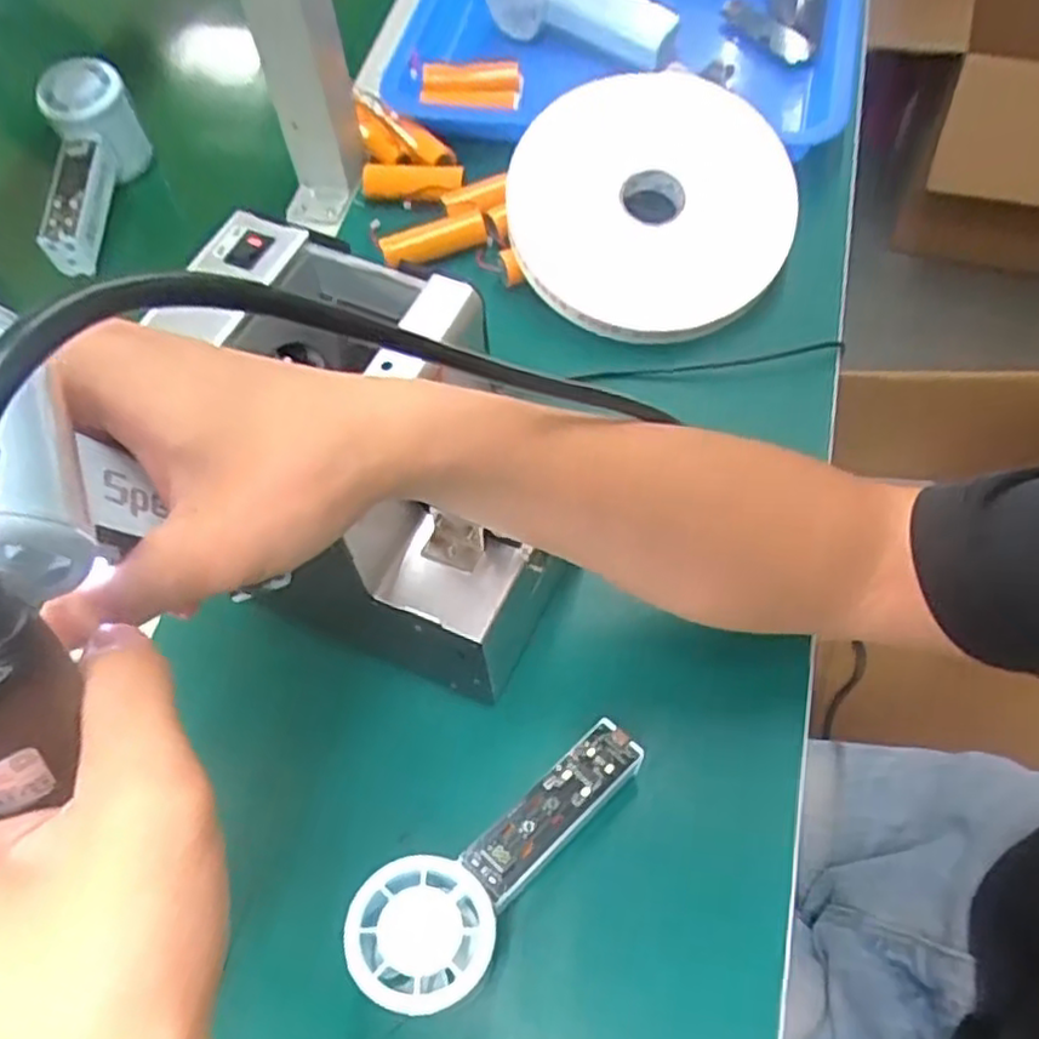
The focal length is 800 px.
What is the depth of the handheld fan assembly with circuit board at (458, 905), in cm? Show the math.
Endpoints: (609, 718), (389, 1012)
Actual size ≈ 15.3 cm
Size in the image = √((609 - 389)² + (1012 - 718)²) = 367 px
Depth = focal length × actual size / size in the image = 800 × 15.3 / 367 = 33.4 cm
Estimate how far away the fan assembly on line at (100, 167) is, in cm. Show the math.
Endpoints: (88, 57), (90, 278)
Actual size ≈ 15.5 cm
Size in the image = √((90 - 88)² + (278 - 57)²) = 221 px
Depth = focal length × actual size / size in the image = 800 × 15.5 / 221 = 56.1 cm
